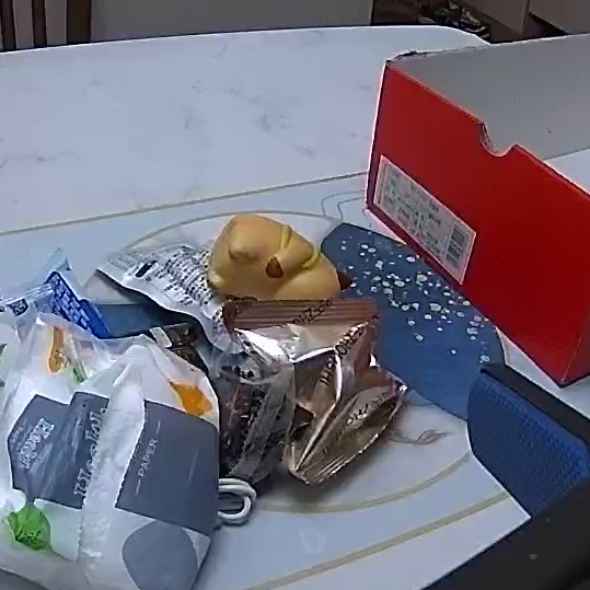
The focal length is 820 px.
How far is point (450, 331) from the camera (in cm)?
45.4
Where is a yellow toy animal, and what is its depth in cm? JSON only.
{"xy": [258, 256], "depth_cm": 42.5}
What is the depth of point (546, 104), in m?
0.602
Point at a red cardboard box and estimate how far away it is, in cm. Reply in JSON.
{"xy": [539, 231], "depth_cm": 41.2}
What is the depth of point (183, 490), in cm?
29.9
